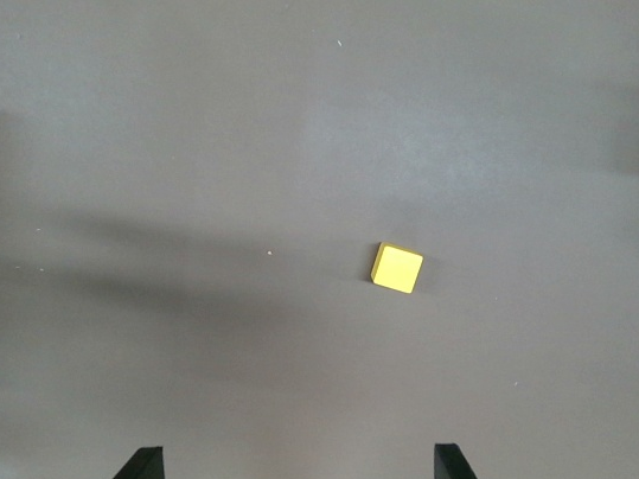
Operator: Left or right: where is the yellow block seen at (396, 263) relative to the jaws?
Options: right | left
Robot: right
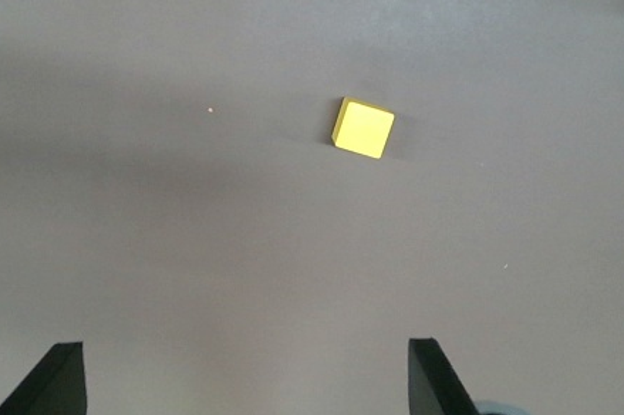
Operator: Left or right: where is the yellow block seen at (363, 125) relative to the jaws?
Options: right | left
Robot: right
